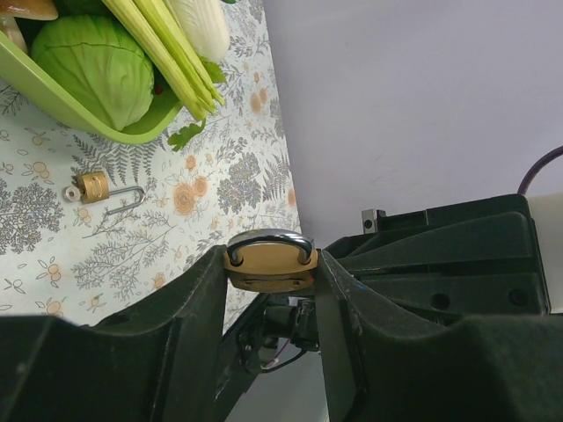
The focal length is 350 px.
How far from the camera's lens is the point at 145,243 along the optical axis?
1.384 feet

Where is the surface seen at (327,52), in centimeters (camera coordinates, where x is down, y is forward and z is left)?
(-34.0, 72.0, -11.2)

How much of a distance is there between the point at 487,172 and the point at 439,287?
24.83 inches

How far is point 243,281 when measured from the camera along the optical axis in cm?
10.3

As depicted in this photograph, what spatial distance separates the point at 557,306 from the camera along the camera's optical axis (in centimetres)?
15.9

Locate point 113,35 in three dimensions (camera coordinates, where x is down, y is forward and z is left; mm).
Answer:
(-144, 275, 129)

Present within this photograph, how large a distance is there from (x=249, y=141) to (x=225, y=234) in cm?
18.6

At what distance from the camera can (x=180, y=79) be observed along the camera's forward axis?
1.063 ft

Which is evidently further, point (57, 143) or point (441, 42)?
point (441, 42)

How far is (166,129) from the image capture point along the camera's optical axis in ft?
1.50

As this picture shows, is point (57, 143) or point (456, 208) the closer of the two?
point (456, 208)

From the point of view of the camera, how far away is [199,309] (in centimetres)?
8.2

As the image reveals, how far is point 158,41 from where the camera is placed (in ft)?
0.96

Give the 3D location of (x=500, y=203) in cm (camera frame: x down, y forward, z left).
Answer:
(-0.5, 17.4, -11.6)

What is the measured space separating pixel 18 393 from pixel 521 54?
2.575ft

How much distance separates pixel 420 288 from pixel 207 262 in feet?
0.35

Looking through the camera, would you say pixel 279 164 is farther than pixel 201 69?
Yes

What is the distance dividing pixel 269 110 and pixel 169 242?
389 mm

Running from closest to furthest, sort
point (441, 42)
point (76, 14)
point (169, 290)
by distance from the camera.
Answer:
point (169, 290) < point (76, 14) < point (441, 42)

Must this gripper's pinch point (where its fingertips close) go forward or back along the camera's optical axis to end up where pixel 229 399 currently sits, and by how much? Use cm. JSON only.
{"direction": "back", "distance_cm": 8.2}

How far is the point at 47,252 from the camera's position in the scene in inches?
12.52

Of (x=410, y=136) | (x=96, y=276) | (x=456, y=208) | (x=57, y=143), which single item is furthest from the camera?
(x=410, y=136)

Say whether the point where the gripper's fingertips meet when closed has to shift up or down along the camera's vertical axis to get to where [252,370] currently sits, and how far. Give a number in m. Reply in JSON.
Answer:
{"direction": "down", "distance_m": 0.261}

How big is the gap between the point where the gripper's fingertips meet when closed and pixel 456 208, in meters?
0.11

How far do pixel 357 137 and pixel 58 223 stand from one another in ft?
2.00

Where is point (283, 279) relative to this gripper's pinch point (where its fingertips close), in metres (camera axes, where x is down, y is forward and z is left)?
(0.009, -0.007, -0.005)

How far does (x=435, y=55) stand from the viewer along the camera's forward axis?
2.131 ft
